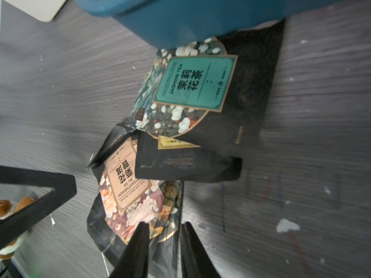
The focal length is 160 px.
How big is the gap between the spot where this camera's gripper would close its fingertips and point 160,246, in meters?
0.031

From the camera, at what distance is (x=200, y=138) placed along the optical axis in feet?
0.298

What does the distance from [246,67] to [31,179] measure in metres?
0.149

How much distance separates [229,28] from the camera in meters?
0.093

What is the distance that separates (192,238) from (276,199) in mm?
53

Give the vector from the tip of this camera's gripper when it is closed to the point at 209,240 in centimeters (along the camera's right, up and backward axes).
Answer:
(2.6, -1.5, -1.7)

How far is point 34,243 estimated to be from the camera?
0.740 feet

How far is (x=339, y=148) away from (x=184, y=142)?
3.07 inches

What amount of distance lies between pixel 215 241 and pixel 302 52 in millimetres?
119

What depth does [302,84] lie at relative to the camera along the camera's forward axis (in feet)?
0.303

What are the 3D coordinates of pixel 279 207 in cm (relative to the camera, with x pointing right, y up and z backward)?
(5.3, -3.6, -9.5)

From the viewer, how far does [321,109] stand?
0.089 meters

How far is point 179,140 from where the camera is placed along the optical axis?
99 millimetres

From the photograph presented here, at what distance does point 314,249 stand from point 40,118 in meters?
0.340

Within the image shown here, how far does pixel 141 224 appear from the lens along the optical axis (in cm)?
9.0

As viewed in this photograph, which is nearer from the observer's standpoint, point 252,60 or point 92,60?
point 252,60

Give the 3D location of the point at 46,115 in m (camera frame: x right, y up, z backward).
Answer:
(-0.214, 0.034, -0.217)

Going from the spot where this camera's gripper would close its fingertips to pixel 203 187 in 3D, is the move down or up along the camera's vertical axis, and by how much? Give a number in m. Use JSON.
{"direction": "up", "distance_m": 0.018}

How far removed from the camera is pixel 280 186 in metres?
0.095

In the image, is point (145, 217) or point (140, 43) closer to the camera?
point (145, 217)

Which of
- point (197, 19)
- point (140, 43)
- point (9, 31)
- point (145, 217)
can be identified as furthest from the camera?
point (9, 31)

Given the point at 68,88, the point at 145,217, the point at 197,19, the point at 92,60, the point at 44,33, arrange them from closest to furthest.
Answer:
the point at 197,19
the point at 145,217
the point at 92,60
the point at 68,88
the point at 44,33

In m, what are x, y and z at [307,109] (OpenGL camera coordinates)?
(0.064, 0.014, -0.091)

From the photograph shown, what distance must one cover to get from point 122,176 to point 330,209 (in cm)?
12.9

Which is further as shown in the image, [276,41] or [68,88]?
[68,88]

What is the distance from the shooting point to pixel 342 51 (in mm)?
86

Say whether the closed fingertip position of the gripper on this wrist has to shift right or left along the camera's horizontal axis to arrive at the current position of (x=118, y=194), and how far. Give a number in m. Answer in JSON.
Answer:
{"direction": "left", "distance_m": 0.044}
